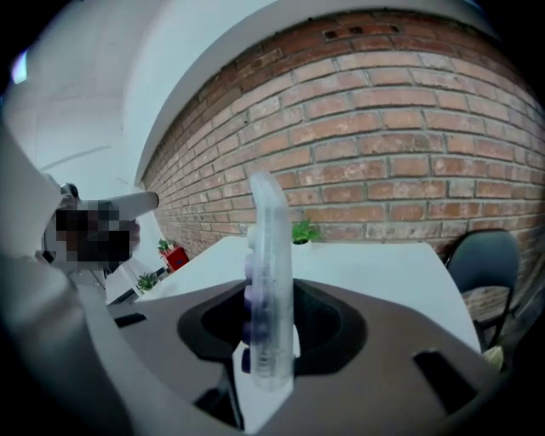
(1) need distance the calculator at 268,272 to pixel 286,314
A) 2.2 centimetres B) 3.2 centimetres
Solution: B)
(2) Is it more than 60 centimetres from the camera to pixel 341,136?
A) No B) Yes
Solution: A)
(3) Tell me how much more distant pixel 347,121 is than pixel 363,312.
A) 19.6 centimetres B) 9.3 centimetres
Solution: A)
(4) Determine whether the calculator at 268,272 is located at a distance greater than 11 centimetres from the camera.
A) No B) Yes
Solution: A)
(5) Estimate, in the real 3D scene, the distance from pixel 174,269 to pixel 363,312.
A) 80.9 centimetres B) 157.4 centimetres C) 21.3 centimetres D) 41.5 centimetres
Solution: B)
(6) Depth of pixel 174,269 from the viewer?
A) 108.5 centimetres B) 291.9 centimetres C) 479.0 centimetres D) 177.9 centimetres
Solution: A)
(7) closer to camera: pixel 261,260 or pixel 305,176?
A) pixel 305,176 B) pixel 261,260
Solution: B)
